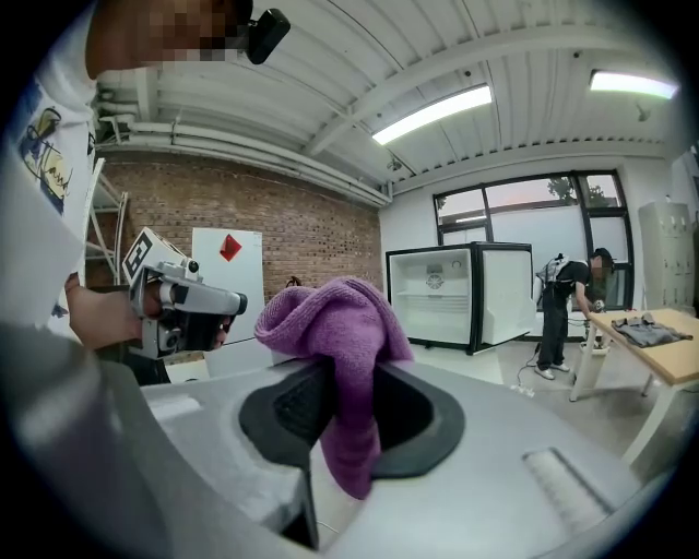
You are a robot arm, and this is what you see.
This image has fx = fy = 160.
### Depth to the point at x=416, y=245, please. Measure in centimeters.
280 cm

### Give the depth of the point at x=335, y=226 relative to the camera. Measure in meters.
2.43 m

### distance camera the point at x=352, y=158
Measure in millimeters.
2057 mm

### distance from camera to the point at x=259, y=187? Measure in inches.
63 in

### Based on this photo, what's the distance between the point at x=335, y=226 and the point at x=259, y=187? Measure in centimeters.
119 cm

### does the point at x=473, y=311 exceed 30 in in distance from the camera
Nope

